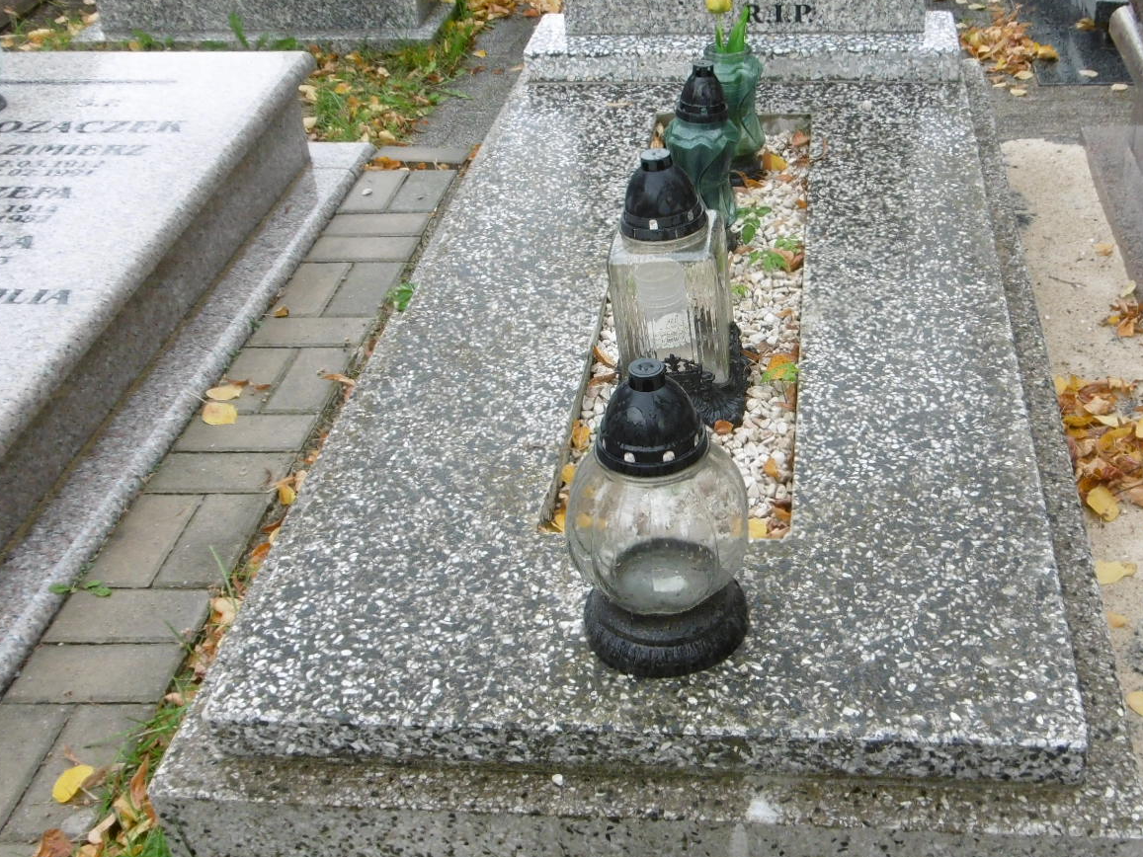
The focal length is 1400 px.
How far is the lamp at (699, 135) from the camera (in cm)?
208.5
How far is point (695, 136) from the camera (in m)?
2.031
